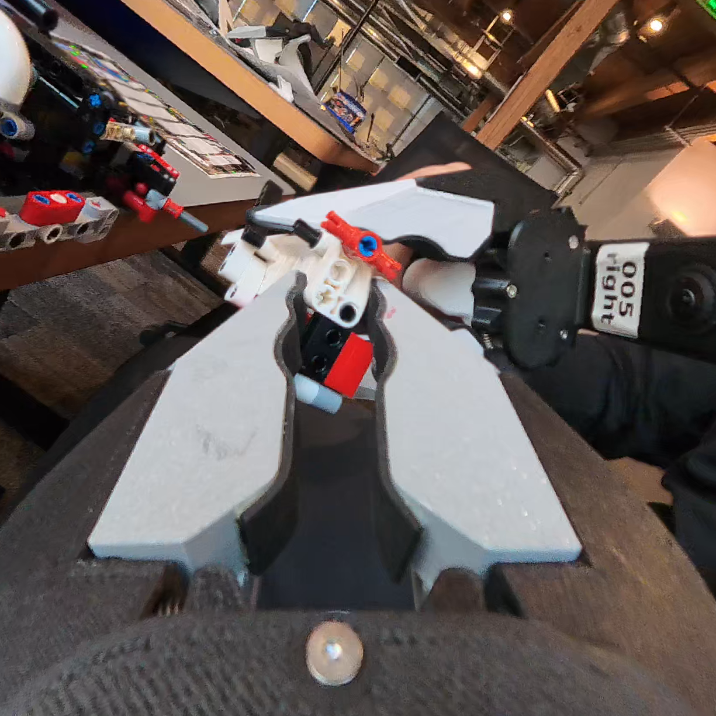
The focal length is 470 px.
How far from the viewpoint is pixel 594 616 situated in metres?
0.060

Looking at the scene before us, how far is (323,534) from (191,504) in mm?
230

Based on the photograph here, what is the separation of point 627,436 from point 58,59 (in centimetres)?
44.1

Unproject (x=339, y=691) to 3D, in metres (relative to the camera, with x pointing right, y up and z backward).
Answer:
(-0.002, -0.033, -0.050)

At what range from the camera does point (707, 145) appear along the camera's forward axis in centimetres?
447.8

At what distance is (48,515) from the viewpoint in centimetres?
6.7

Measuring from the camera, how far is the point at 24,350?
994mm

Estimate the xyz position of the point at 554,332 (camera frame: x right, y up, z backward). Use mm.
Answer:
(92, 14, -226)

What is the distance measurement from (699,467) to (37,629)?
0.356 meters

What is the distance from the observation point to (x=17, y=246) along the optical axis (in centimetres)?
15.4

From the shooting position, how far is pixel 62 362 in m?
1.037

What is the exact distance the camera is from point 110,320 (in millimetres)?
1251

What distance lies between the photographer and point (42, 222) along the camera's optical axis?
155mm

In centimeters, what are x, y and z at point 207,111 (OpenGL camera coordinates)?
(-21.8, 35.9, -64.5)

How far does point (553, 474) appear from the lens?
7.7cm
